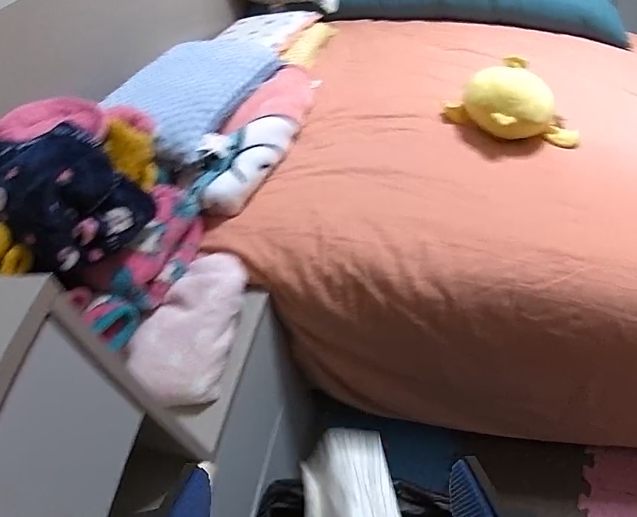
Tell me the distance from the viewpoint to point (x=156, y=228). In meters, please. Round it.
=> 0.60
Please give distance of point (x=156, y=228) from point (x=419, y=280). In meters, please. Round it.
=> 0.37
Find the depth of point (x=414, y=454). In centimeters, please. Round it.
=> 84
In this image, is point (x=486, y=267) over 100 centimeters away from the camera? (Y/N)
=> N
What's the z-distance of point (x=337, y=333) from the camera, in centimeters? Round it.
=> 68
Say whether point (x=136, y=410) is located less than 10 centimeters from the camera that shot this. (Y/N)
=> N
